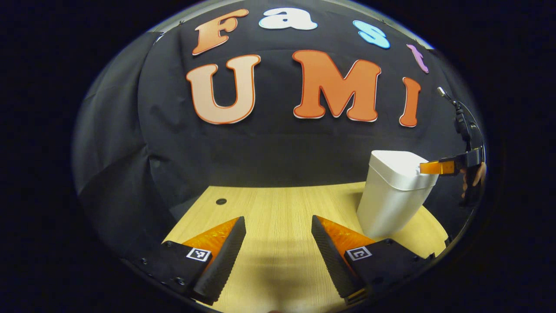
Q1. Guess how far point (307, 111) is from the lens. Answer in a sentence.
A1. Relative to the camera, point (307, 111) sits at a depth of 45.8 cm.

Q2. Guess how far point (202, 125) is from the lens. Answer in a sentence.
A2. Relative to the camera, point (202, 125) sits at a depth of 47.5 cm.

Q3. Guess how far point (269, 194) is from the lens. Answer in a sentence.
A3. Relative to the camera, point (269, 194) sits at a depth of 60.1 cm.

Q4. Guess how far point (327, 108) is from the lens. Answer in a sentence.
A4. Relative to the camera, point (327, 108) sits at a depth of 45.2 cm.

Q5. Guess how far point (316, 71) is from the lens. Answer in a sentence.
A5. Relative to the camera, point (316, 71) sits at a depth of 38.6 cm.

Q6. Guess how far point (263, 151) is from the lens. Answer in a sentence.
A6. Relative to the camera, point (263, 151) sits at a depth of 53.1 cm.

